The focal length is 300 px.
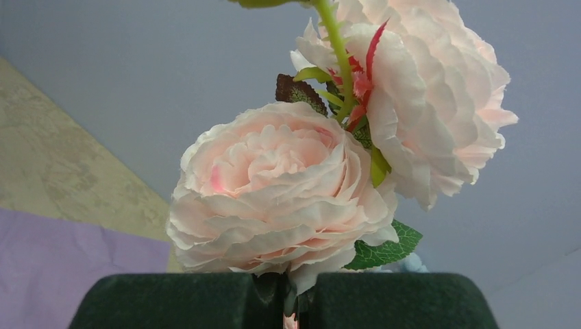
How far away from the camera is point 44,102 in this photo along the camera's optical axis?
74.3 centimetres

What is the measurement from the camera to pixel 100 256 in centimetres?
57.0

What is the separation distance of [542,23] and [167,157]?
2.341ft

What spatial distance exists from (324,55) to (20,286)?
0.637 metres

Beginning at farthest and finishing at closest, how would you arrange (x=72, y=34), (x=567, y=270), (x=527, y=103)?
(x=72, y=34) → (x=567, y=270) → (x=527, y=103)

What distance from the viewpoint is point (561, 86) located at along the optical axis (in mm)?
402

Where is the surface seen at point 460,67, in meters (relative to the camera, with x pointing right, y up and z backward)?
(0.045, 0.027, -0.080)

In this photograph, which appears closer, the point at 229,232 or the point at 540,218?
the point at 229,232

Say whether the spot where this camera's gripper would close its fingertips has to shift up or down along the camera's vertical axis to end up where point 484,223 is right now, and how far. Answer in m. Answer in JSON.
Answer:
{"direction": "down", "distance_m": 0.058}

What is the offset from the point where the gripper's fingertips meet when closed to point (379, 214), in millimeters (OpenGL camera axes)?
(27, 22, 58)

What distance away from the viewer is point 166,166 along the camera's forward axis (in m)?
0.701

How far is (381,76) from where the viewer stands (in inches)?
3.20

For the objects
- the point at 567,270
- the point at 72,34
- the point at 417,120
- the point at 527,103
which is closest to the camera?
the point at 417,120

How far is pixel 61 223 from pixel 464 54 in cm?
71.7

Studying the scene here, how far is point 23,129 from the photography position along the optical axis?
66.2cm

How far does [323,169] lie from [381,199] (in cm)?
2.3

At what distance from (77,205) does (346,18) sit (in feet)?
2.347

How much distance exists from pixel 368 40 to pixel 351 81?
0.012 meters

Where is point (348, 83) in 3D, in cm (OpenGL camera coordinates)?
(1.6, 2.5, -8.9)

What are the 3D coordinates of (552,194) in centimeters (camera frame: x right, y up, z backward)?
(39.4, -4.0, -45.0)

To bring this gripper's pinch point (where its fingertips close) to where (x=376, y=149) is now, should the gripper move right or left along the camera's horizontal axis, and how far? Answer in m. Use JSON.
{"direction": "right", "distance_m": 0.027}

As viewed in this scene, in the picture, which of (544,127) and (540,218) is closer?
(544,127)

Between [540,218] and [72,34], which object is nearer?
[540,218]

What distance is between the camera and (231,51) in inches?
21.34

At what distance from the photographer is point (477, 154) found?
8.6 centimetres

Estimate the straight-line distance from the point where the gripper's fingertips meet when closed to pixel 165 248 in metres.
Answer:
0.601

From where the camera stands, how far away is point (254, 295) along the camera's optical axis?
4.1cm
